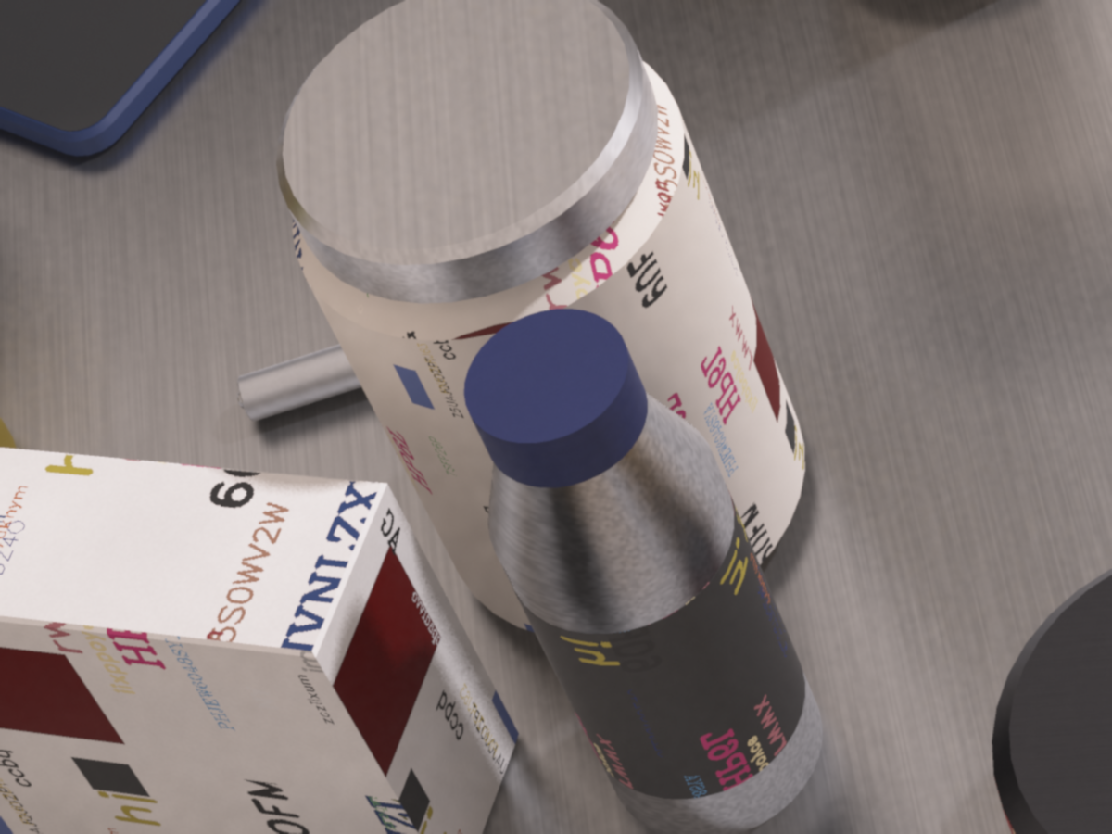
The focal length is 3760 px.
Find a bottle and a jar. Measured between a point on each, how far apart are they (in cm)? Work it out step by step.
Bottle: at (639, 580), depth ≈ 66.9 cm
Jar: at (512, 217), depth ≈ 67.6 cm
Offset in the image plane ≈ 6.9 cm
Depth offset = 67.6 - 66.9 = 0.7 cm
Straight-line distance = √(offset in the image plane² + depth offset²) = √(6.9² + 0.7²) = 6.9 cm
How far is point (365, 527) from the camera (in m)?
0.691
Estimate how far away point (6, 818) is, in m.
0.774
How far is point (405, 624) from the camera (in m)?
0.708
